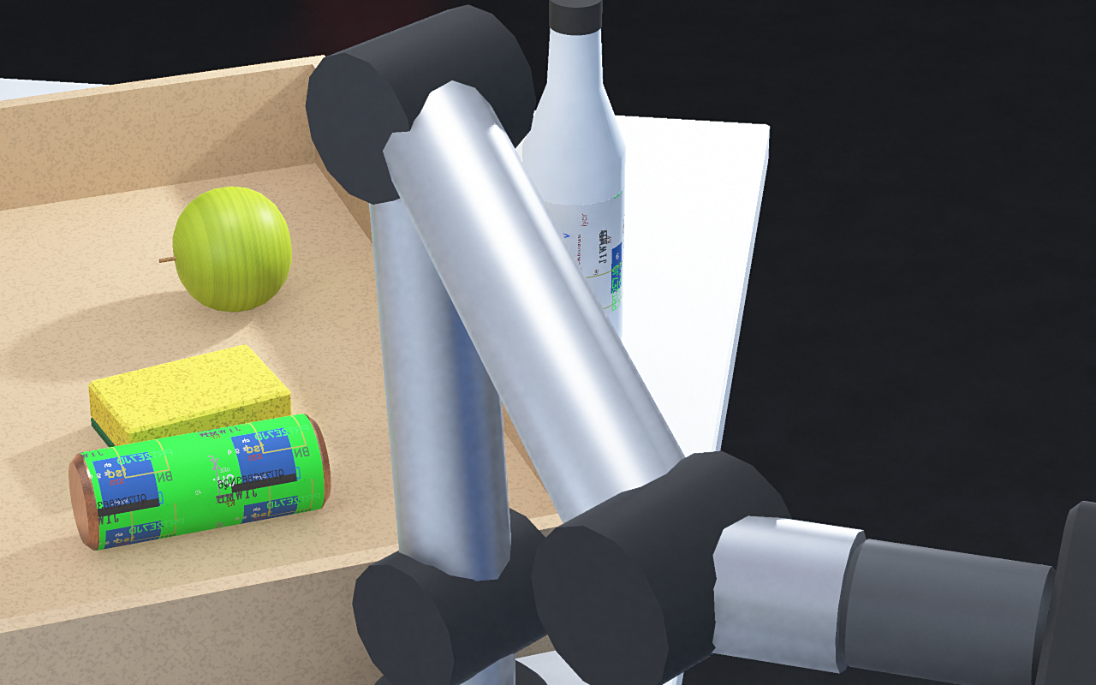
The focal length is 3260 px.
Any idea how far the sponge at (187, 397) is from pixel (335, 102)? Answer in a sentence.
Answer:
Going straight from the sponge at (187, 397) to pixel (335, 102) covers 0.45 metres.
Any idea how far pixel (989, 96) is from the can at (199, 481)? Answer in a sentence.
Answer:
Going straight from pixel (989, 96) to the can at (199, 481) covers 2.54 metres.
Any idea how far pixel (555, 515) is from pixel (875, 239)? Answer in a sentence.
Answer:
Going straight from pixel (555, 515) to pixel (875, 239) covers 2.18 metres.
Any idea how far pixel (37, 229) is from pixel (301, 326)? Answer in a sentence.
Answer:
Going straight from pixel (37, 229) to pixel (301, 326) covers 0.22 metres.
